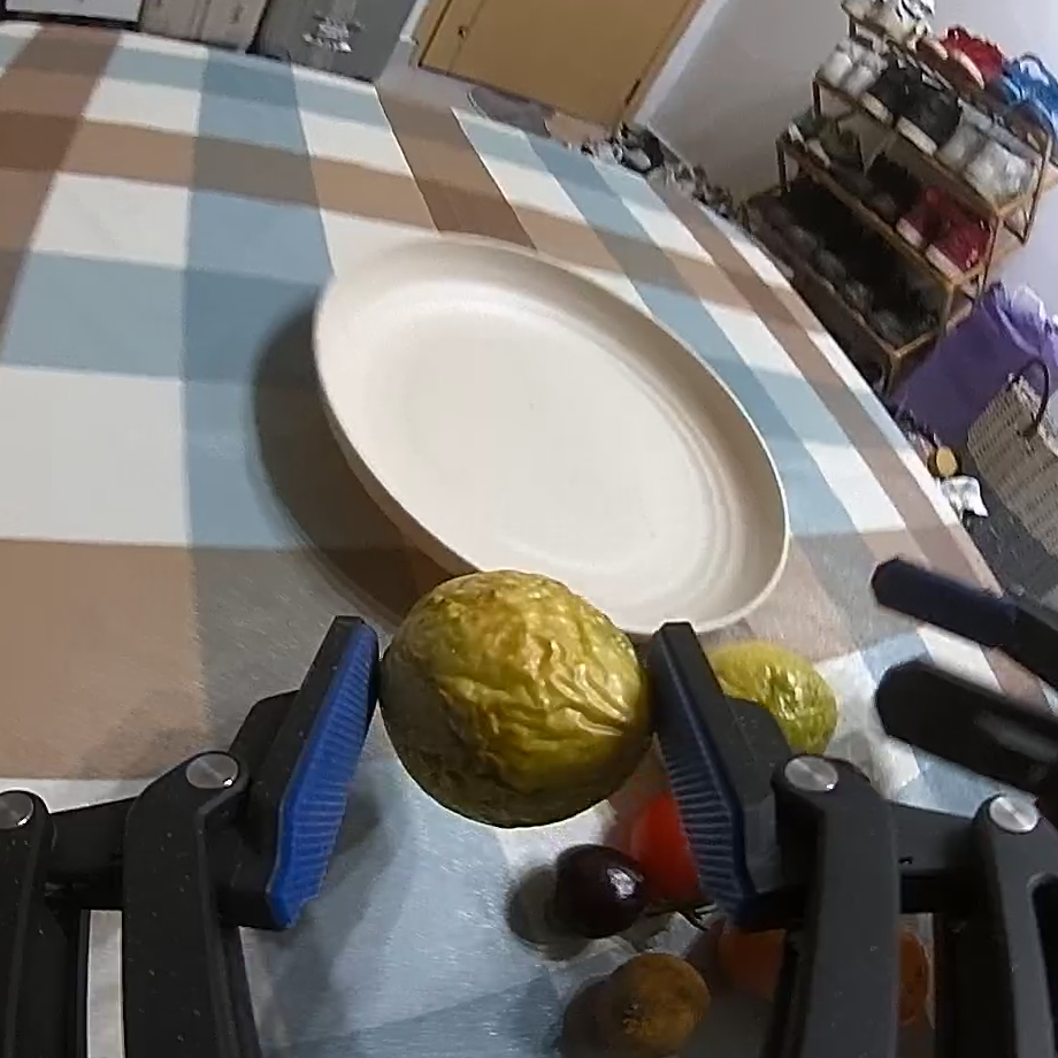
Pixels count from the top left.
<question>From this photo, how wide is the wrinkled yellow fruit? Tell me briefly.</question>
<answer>Somewhere near 0.045 metres.</answer>
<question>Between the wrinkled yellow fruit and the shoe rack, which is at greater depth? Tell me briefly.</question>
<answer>The shoe rack.</answer>
